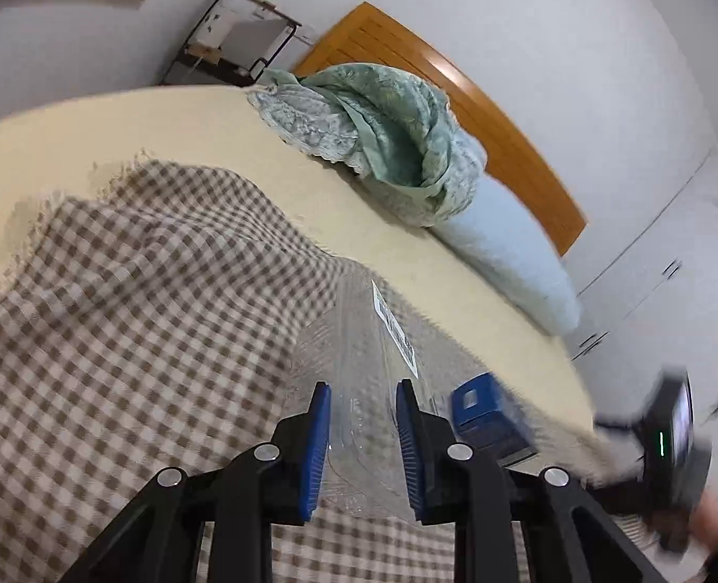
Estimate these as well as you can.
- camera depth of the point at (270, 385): 19.3 cm
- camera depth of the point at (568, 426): 60.0 cm
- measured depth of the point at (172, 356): 15.8 cm
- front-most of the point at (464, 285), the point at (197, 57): The point at (464, 285)
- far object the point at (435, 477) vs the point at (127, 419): The point at (127, 419)
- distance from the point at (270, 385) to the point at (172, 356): 6.5 cm
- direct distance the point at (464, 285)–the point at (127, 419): 74.7 cm
